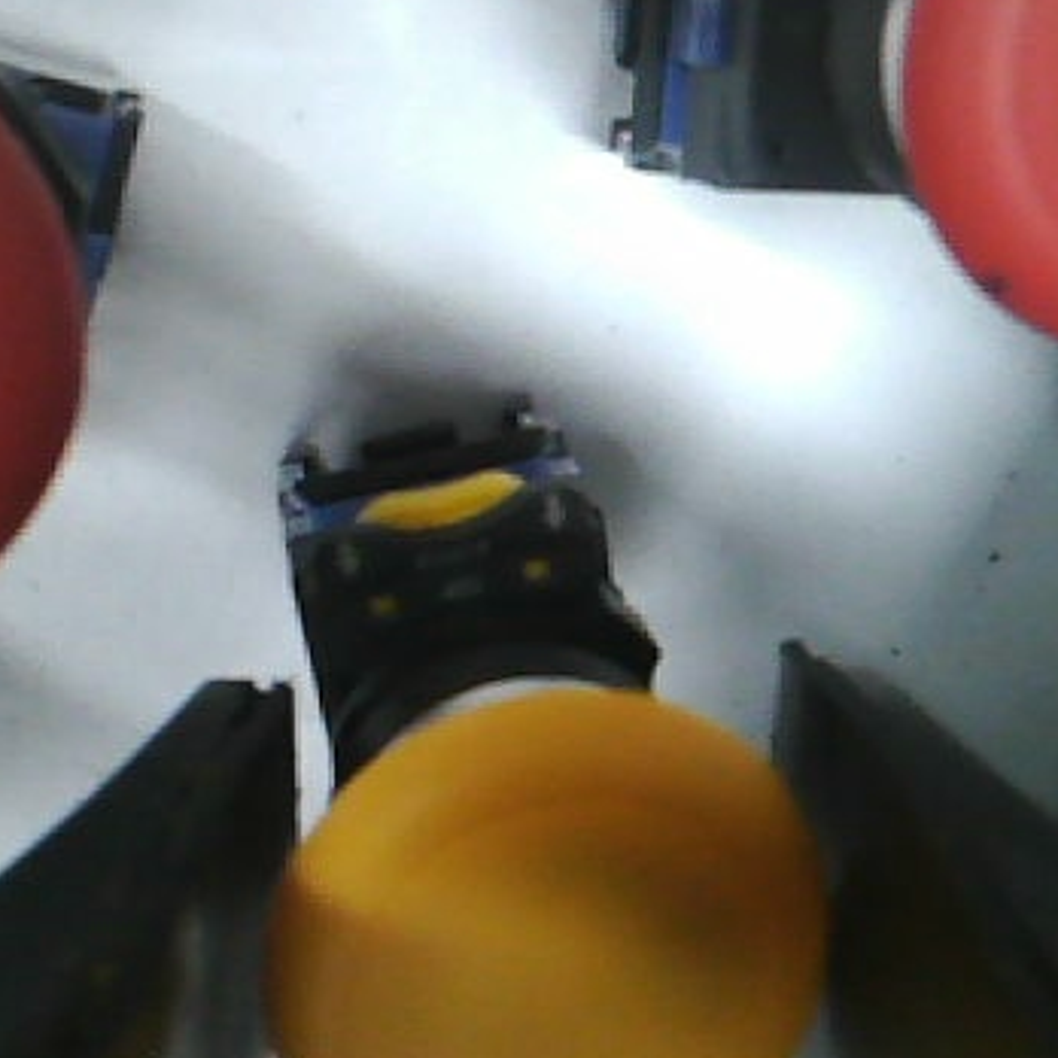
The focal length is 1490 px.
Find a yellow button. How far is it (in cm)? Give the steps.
Location: (548, 928)
Endpoints: (274, 1033), (817, 853)
Size in the image = √((817 − 274)² + (1033 − 853)²) = 572 px
Physical size ≈ 3.8 cm
Distance from the camera = focal length × physical size / size in the image = 1490 × 3.8 / 572 = 9.9 cm
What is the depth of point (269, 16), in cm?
15.0
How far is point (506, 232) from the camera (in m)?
0.162
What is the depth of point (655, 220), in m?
0.165
